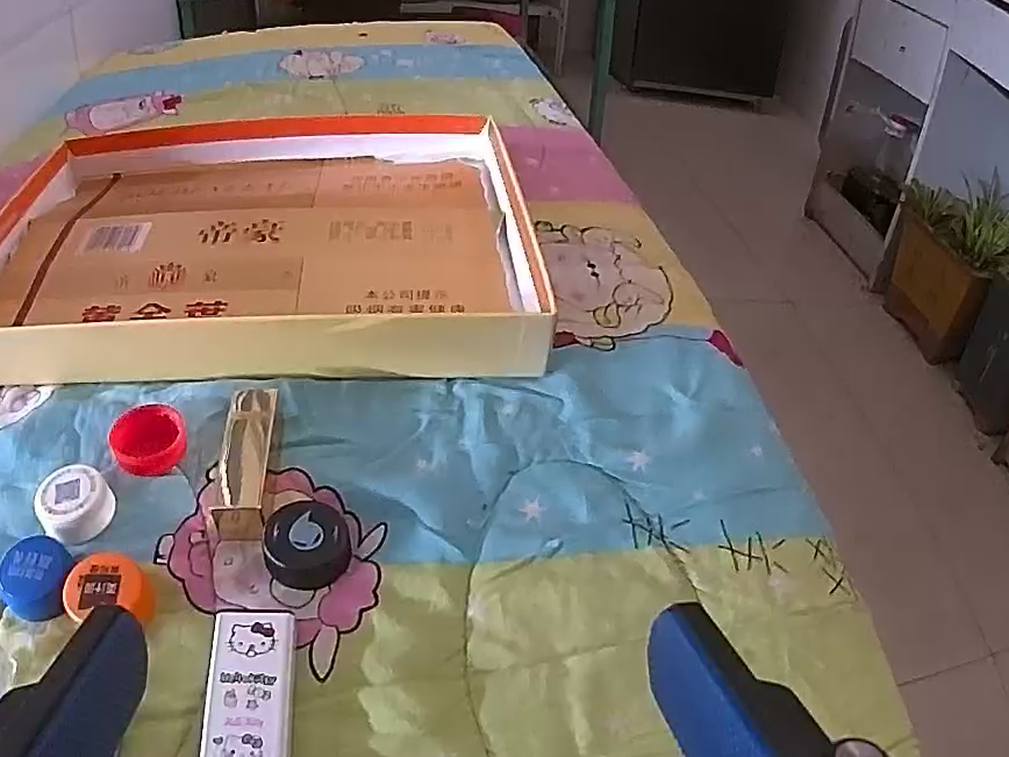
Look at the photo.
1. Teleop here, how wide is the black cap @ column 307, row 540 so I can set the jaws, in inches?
around 1.1 in
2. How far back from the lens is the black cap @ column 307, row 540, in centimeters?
around 23.1 cm
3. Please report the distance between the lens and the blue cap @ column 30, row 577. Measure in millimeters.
around 215 mm
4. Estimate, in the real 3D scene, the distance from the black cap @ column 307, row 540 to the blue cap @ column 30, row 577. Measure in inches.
around 3.8 in
